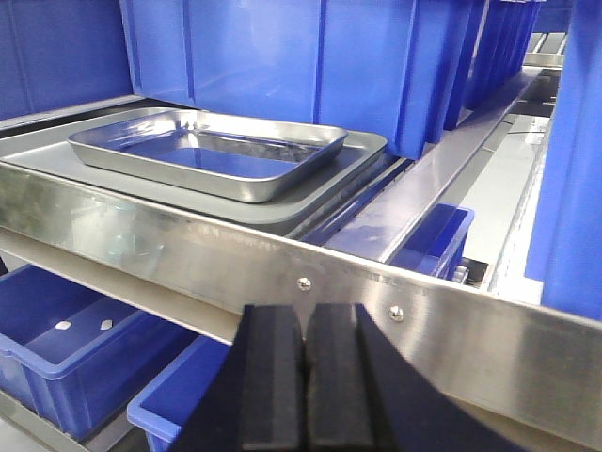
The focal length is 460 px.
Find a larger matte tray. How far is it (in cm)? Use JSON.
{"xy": [44, 151], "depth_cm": 48.7}
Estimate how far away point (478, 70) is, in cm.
57.9
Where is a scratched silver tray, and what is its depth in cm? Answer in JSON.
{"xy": [235, 157], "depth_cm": 49.7}
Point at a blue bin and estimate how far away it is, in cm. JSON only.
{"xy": [76, 374], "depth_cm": 73.3}
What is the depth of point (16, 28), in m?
0.564
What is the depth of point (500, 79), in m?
0.754
